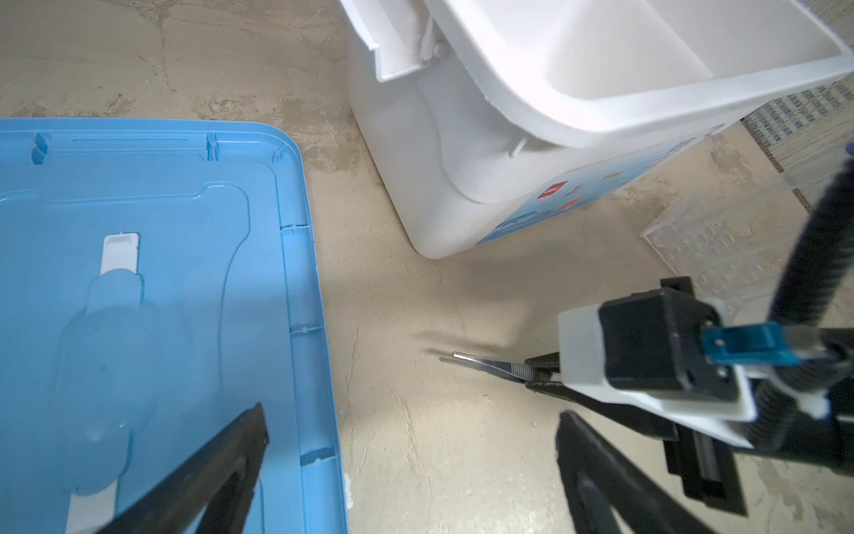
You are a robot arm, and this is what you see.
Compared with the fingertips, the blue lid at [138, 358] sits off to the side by 16 centimetres left.
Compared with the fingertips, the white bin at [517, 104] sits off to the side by 4 centimetres right.
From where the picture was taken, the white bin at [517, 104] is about 10 centimetres away.
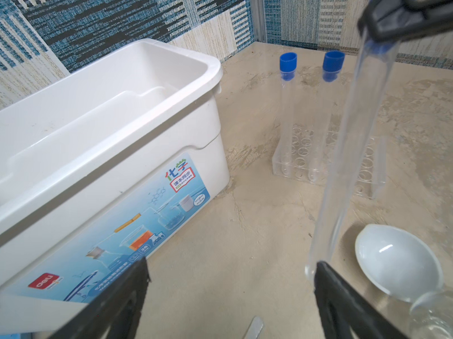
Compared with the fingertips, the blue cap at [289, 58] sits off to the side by 6 centimetres right.
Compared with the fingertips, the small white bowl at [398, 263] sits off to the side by 17 centimetres right.
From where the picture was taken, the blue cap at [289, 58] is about 18 centimetres away.
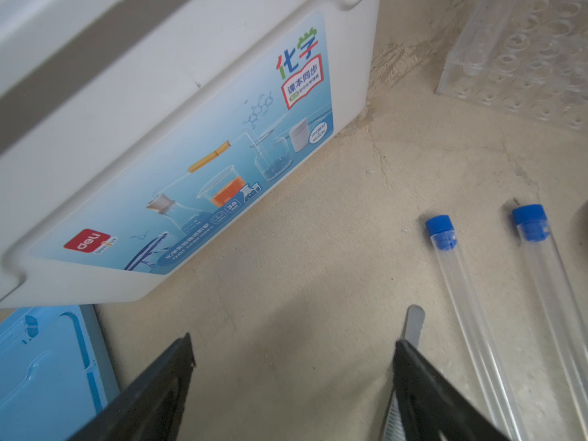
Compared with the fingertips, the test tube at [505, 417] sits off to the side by 12 centimetres right.
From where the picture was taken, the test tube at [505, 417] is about 14 centimetres away.
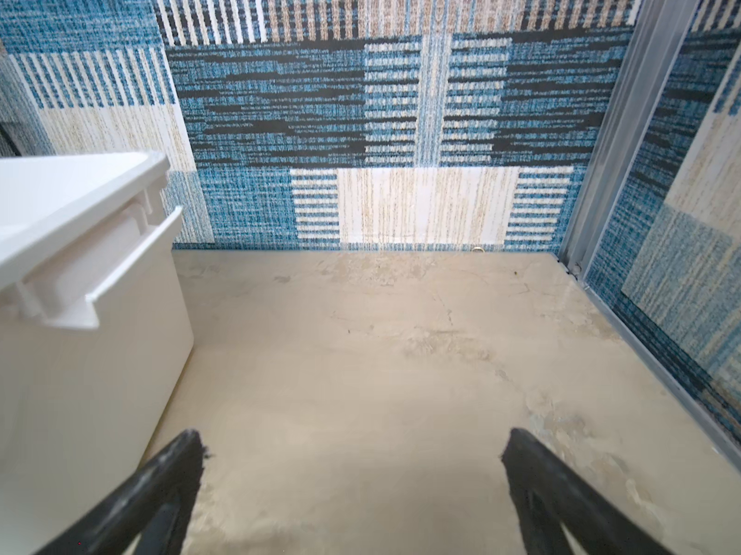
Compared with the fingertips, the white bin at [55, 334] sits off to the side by 15 centimetres left.
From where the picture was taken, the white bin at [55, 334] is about 16 centimetres away.
